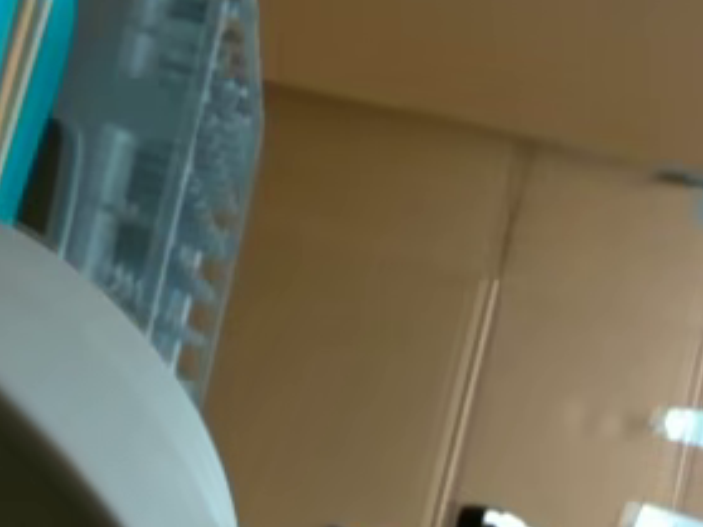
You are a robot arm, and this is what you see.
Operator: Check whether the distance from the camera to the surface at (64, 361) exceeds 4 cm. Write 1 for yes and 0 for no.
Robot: 1
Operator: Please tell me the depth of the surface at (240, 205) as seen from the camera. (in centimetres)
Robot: 96.5 cm
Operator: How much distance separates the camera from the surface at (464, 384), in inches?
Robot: 44.8 in
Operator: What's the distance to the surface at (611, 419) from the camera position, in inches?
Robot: 45.6 in
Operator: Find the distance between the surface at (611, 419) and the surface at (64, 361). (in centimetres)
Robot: 116.6 cm
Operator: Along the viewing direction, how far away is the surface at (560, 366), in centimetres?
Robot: 115.8 cm
